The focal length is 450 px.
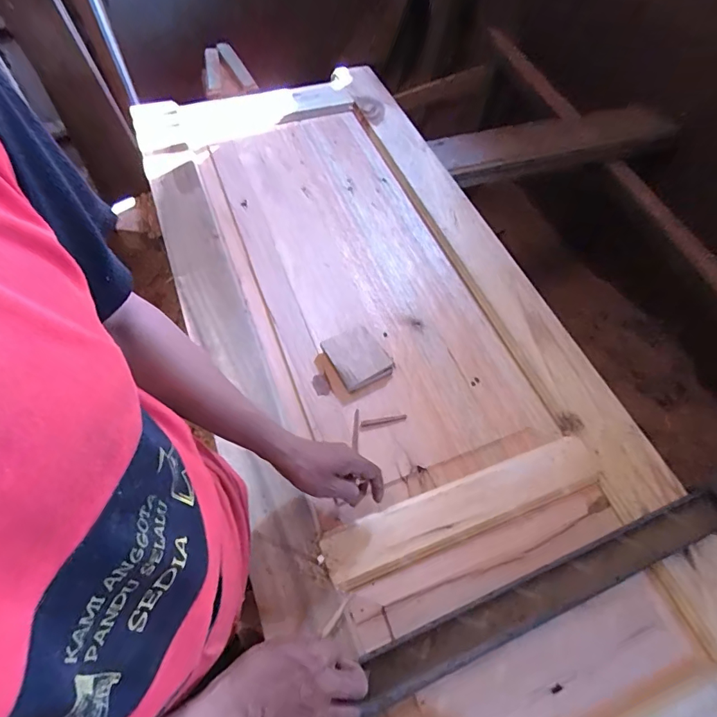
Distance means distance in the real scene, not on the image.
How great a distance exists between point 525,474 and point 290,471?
1.160ft

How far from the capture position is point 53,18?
1238mm

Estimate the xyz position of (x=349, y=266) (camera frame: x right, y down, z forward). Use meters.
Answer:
(-0.018, -0.175, 0.859)

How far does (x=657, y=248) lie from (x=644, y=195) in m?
0.19

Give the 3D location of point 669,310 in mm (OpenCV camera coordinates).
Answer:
(1033, -159, 1494)

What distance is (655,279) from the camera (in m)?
1.48

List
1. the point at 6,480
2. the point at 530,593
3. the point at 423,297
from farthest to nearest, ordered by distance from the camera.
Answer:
the point at 423,297, the point at 530,593, the point at 6,480

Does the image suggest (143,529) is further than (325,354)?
No

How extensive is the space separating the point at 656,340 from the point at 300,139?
1353mm

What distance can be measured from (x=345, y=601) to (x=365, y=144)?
0.98m

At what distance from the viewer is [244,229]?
0.90 m

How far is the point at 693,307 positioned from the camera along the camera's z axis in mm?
1416

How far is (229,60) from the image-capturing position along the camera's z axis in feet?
5.00

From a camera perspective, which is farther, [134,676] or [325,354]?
[325,354]

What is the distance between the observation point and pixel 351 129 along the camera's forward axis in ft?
3.68

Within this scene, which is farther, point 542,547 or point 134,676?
point 542,547

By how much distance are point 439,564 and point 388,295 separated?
0.45 metres

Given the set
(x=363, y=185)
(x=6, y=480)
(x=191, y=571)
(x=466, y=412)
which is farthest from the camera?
(x=363, y=185)

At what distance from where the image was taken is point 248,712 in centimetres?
39.0

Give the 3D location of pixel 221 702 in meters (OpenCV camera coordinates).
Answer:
(-0.118, 0.298, 0.389)

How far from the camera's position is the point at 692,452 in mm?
1363

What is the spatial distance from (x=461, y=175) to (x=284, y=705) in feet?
3.81

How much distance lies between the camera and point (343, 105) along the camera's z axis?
1.16 m
